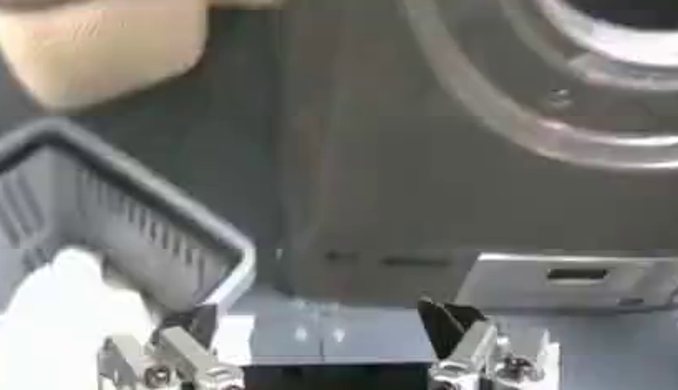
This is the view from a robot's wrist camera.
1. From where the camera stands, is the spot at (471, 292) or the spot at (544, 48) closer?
the spot at (544, 48)
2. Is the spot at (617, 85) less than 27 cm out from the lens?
no
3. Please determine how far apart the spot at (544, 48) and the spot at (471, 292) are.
33.9 cm
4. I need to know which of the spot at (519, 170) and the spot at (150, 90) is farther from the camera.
the spot at (150, 90)
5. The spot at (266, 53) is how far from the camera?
115.5 cm
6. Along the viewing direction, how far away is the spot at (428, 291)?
68.9 cm
